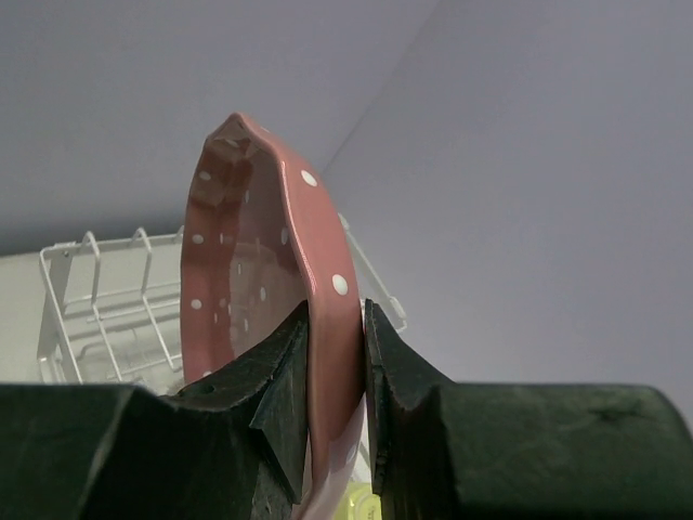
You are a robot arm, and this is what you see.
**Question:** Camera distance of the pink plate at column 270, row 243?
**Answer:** 8.1 in

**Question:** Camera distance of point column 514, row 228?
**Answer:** 23.0 in

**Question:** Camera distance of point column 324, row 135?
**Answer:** 28.2 in

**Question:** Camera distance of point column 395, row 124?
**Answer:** 26.9 in

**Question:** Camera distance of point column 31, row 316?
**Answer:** 19.5 in

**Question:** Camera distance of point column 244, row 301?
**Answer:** 9.2 in

